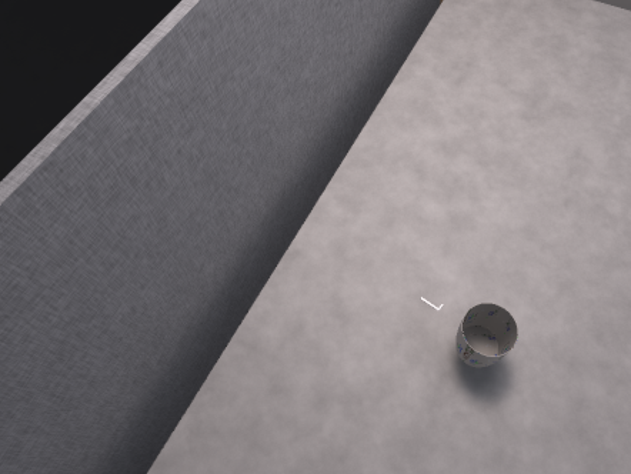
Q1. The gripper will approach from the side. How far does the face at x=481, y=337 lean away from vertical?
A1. 89°.

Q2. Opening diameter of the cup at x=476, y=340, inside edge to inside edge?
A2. 9.6 centimeters.

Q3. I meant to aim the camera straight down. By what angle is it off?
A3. 29°.

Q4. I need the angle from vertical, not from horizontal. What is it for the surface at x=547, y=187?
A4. 90°.

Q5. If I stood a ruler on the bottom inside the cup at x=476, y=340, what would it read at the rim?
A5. 10.7 centimeters.

